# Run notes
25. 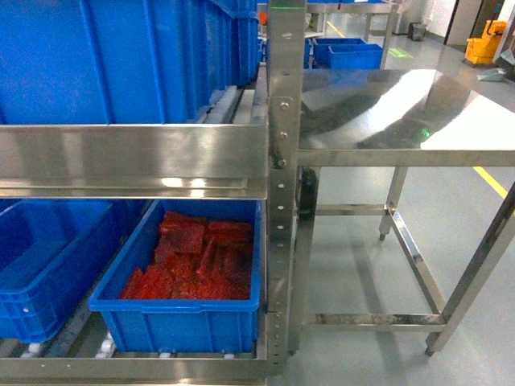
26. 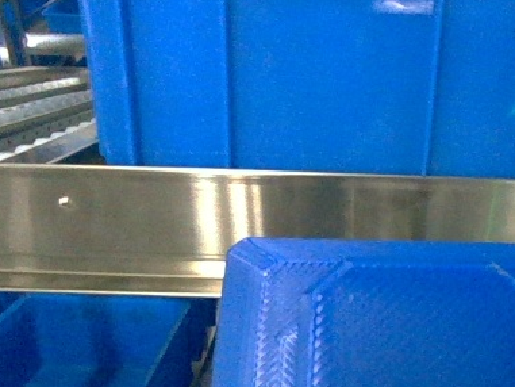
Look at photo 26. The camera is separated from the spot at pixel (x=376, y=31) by 34.7 cm.
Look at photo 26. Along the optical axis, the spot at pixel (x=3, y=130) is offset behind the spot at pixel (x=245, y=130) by 41.8 cm.
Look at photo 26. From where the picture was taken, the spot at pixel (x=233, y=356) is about 6.4 cm away.
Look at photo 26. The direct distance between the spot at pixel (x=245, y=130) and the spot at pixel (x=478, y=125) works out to 15.6 cm.
